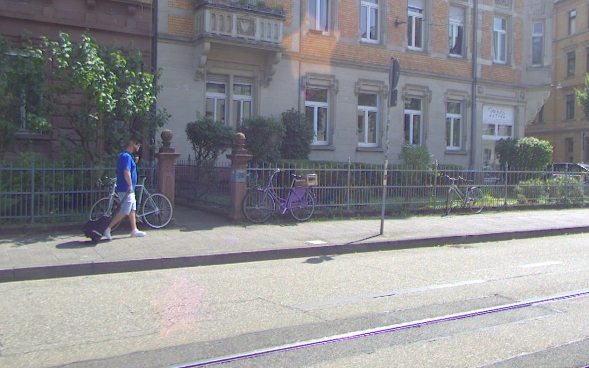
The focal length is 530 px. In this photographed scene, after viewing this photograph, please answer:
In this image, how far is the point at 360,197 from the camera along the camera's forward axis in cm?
1392

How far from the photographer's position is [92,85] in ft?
31.4

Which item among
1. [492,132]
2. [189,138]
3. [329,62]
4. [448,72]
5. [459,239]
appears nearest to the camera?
[459,239]

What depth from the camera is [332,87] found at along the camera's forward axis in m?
20.1

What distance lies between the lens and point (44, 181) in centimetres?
989

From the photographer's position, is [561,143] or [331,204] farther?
[561,143]

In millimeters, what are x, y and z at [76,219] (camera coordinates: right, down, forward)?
(-4062, 643, 9672)

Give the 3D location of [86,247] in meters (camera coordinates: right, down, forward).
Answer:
(-3.24, 0.94, 8.08)

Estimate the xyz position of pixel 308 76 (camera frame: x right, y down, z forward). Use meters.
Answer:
(0.49, -3.87, 19.60)

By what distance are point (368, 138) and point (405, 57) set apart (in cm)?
370

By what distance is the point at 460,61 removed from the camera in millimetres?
23906

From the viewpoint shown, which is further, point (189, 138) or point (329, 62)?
point (329, 62)

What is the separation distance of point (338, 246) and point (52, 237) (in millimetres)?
4998

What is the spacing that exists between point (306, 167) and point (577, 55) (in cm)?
4138

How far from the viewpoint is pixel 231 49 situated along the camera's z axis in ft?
57.6

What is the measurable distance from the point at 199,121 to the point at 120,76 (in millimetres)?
3156

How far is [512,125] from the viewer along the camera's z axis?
26.0 meters

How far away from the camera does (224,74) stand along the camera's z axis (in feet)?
58.1

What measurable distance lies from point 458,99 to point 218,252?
1867cm

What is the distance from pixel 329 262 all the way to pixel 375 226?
3244 millimetres

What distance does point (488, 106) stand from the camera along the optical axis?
2520cm

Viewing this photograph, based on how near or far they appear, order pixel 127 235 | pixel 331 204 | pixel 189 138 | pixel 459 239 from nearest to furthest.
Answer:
pixel 127 235 < pixel 459 239 < pixel 331 204 < pixel 189 138

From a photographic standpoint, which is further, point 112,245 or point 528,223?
point 528,223
